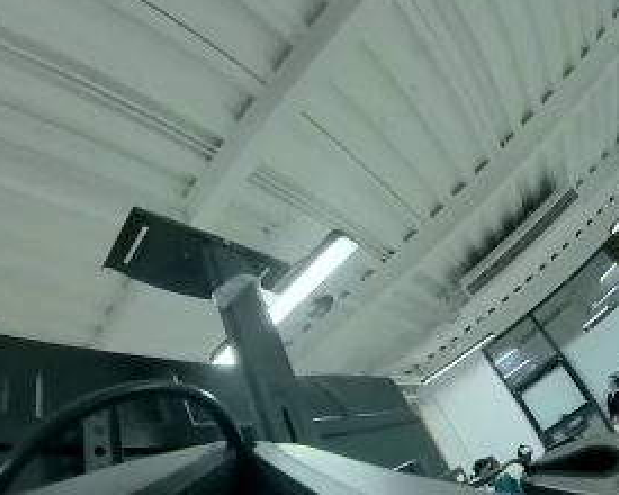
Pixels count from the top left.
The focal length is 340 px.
Operator: What's the range from the camera to the spot at pixel (7,57) in inches? Round it. Digits only.
Robot: 32
Operator: What's the range from the camera to the spot at pixel (154,291) in inches? Round it. Digits only.
Robot: 69
Operator: What's the range from the camera to the spot at pixel (363,338) in inches? Round it. Digits only.
Robot: 138
Operator: What's the range from the camera to the spot at pixel (219,385) in inches? Round it. Digits only.
Robot: 15
Operator: What's the range from the camera to the spot at pixel (449,428) in inches? Round it. Digits only.
Robot: 191
Operator: What's the range from the camera to the spot at pixel (192,43) in inches? Round it. Digits only.
Robot: 45
